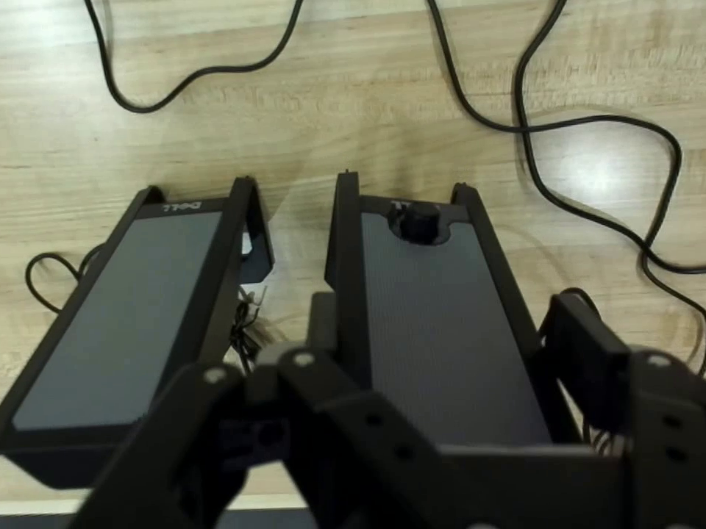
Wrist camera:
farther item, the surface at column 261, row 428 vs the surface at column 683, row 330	surface at column 683, row 330
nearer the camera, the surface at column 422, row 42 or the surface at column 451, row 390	surface at column 451, row 390
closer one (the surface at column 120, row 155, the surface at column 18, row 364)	surface at column 120, row 155
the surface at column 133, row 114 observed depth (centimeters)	28.7
